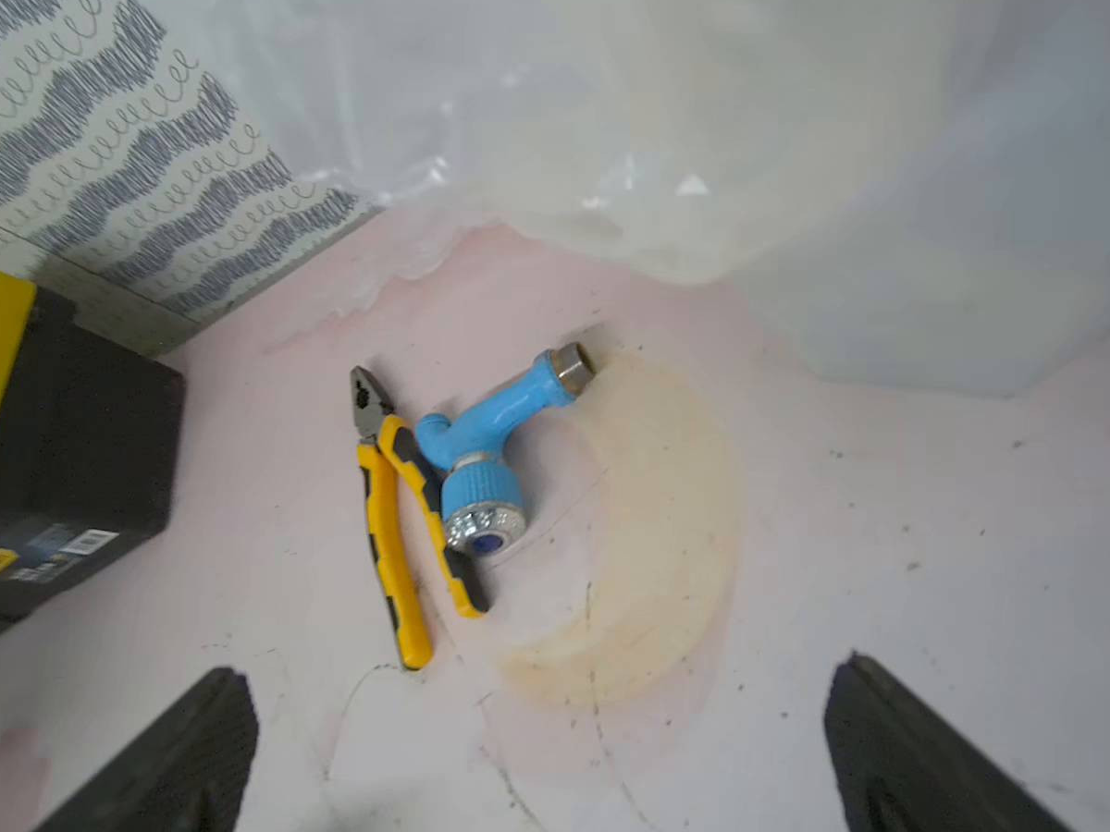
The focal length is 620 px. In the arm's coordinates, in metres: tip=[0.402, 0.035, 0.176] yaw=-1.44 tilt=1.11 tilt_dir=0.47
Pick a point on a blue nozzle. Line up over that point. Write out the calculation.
Blue nozzle: at (480, 458)
Where the gripper would land: (806, 726)
Offset right in the image ≈ -0.120 m
Offset up in the image ≈ 0.105 m
Image right, in the arm's axes = (cos(yaw), sin(yaw)) = (cos(-1.44), sin(-1.44)) = (0.130, -0.991)
Image up, in the arm's axes = (-sin(yaw), cos(yaw)) = (0.991, 0.130)
Move = offset right × image right + offset up × image up = -0.120 × (0.130, -0.991) + 0.105 × (0.991, 0.130) = (0.088, 0.133) m
New position = tip + move = (0.402, 0.035) + (0.088, 0.133) = (0.490, 0.168) m
Length of the move = √(0.088² + 0.133²) = 0.159 m
Lined up to begin with (within 0.02 m)? 0.159 ≥ 0.02, so no
